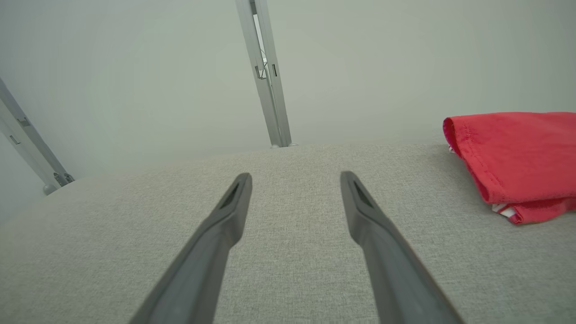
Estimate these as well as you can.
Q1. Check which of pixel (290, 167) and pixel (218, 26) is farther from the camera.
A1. Pixel (218, 26)

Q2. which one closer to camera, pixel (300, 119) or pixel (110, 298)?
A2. Pixel (110, 298)

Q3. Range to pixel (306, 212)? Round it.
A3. 28 cm

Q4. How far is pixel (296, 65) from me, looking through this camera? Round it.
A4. 66 cm

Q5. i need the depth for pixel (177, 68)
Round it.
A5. 70 cm

